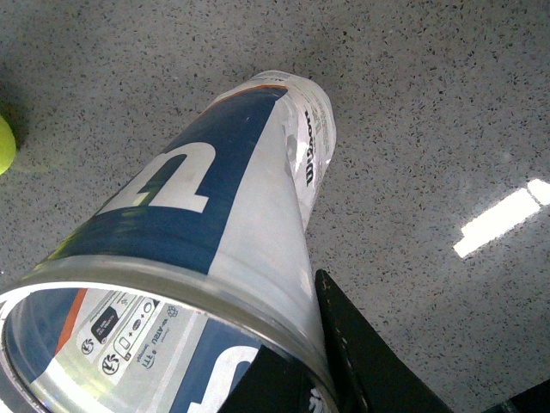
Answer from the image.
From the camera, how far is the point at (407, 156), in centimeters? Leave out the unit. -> 25.5
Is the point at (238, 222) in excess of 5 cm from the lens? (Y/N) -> Y.
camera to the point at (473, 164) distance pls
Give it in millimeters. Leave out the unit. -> 250
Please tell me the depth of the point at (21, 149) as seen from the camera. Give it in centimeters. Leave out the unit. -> 29.2
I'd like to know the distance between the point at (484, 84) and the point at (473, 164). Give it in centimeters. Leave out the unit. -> 5.6
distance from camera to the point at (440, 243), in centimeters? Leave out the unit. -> 26.8
